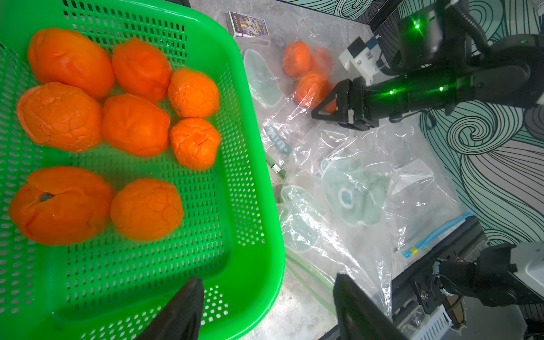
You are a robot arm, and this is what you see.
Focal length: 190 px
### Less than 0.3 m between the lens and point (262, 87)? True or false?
False

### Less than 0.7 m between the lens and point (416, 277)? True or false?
True

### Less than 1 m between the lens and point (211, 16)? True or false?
True

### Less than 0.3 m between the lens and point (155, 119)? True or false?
True

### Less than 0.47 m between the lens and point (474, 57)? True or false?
True

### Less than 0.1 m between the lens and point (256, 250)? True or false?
False

